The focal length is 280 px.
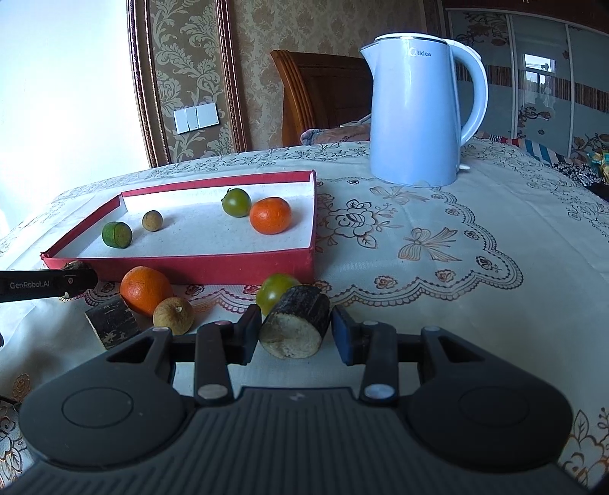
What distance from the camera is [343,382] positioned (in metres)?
0.143

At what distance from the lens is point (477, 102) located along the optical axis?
1.142ft

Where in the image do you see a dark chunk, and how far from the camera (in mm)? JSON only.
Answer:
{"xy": [299, 322], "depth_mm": 121}

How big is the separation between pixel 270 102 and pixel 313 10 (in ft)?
2.092

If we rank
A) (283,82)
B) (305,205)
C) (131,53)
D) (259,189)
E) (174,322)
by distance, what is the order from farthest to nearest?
(283,82)
(131,53)
(259,189)
(305,205)
(174,322)

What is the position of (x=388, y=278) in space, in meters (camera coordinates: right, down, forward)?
(0.073, 0.030, 0.217)

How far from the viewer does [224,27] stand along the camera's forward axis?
2.843 ft

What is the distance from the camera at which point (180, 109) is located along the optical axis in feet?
2.929

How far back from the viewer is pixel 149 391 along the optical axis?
0.169 feet

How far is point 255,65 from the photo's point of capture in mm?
1074

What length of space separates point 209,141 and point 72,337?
0.974 m

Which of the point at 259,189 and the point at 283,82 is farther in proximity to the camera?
the point at 283,82

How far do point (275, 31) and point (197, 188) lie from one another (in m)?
1.137

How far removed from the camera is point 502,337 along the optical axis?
0.145m

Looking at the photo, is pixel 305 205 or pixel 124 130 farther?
pixel 124 130

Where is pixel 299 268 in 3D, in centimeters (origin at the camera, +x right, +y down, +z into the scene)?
(0.2, 2.1, 21.3)

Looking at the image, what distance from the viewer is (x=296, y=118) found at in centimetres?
117.9

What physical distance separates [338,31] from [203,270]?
5.537 feet
